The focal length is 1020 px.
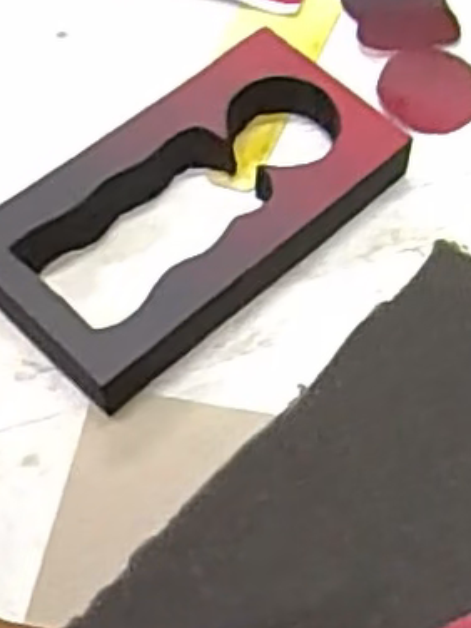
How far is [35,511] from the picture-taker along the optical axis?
1.091 ft

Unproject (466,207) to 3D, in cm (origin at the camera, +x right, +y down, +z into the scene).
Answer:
(8.7, -4.0, 38.1)

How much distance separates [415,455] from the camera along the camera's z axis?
322mm

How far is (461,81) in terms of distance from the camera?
0.41m

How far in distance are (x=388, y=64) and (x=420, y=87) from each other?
0.055ft

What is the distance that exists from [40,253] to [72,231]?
14 mm

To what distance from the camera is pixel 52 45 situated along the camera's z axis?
439mm

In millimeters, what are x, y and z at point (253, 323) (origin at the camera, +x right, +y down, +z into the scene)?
(6, 3, 364)

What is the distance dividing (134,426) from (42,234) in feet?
0.26

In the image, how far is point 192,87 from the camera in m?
0.39

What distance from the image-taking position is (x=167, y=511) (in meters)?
0.32

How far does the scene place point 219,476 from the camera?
0.32 metres

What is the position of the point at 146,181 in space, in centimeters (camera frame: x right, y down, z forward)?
(-3.3, -5.0, 38.2)

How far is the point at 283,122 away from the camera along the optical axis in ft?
1.32

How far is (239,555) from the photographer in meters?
0.31
